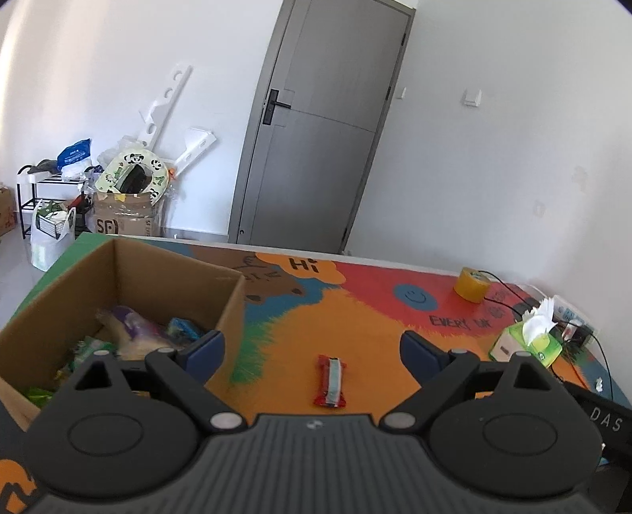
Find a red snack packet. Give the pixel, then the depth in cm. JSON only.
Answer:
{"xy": [331, 381], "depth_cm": 28.4}

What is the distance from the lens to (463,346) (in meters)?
0.425

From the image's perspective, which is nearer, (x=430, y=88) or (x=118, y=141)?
(x=118, y=141)

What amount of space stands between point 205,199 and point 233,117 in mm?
549

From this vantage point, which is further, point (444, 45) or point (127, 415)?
point (444, 45)

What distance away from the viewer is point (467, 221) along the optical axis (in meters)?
1.097

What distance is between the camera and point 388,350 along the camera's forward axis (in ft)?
1.238

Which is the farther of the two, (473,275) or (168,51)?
(168,51)

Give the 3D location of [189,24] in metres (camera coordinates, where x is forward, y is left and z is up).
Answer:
(1.227, 0.737, 1.376)

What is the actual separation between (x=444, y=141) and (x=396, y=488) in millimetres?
1477

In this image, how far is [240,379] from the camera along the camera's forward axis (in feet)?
0.912

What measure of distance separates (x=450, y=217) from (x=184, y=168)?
144.9 cm

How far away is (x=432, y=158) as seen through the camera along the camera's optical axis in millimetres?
1332

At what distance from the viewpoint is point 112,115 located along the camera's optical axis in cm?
135.2

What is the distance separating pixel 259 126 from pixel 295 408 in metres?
1.716

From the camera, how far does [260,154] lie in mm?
1751

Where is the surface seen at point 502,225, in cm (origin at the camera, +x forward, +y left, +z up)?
(91.9, -67.7, 11.9)

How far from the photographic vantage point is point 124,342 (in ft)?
0.643

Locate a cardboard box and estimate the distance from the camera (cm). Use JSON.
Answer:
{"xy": [165, 273], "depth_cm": 26.7}
